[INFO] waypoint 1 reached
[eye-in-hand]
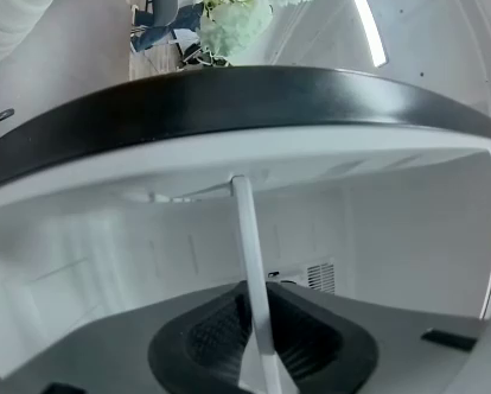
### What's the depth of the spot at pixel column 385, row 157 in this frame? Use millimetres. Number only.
63

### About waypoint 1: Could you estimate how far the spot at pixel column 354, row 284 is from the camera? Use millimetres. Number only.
264

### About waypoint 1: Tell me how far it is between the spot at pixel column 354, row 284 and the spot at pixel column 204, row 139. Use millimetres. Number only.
341

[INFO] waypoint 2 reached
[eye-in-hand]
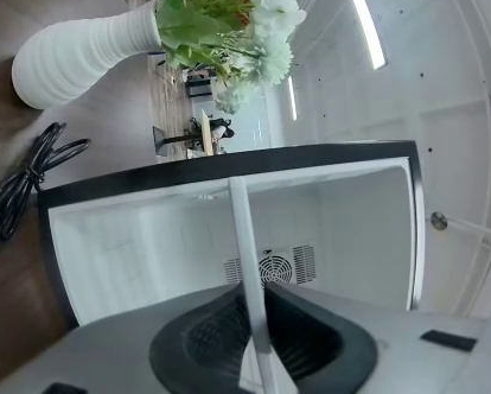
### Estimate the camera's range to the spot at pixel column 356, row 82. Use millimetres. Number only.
2885

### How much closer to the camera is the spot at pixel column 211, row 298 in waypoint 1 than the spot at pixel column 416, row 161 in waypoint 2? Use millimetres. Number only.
83

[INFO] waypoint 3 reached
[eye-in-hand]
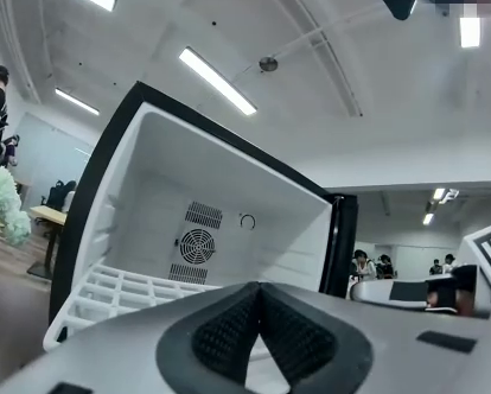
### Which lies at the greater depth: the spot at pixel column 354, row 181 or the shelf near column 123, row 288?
spot at pixel column 354, row 181

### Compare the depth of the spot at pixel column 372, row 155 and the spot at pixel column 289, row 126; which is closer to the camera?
spot at pixel column 372, row 155

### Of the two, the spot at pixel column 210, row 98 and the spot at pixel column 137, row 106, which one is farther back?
spot at pixel column 210, row 98

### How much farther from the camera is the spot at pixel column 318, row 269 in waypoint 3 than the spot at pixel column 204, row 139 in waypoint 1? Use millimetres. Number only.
284

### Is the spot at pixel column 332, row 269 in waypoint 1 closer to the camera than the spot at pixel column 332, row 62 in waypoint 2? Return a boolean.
true

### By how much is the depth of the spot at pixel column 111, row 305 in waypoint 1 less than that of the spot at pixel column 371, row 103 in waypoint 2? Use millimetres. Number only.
2467

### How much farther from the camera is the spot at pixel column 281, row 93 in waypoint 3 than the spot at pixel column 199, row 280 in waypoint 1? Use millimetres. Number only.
2470

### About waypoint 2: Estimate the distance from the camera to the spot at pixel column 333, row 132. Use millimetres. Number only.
4040

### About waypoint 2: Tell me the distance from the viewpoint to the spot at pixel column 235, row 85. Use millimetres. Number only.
196

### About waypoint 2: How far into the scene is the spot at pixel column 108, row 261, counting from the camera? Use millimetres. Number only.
222

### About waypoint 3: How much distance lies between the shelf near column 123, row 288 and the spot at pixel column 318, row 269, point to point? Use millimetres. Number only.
328

